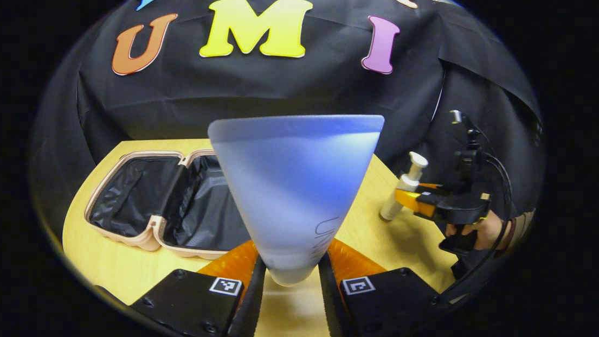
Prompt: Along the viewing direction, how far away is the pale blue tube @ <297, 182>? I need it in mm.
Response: 53 millimeters

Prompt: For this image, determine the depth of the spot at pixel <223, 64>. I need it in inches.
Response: 15.4 inches

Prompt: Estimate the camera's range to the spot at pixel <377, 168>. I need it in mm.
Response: 572 millimeters

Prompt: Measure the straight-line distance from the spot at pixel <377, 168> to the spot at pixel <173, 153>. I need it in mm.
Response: 651 millimeters

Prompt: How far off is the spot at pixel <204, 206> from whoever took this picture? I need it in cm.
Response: 32.2 centimeters

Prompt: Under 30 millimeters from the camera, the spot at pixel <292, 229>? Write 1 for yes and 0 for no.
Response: 0

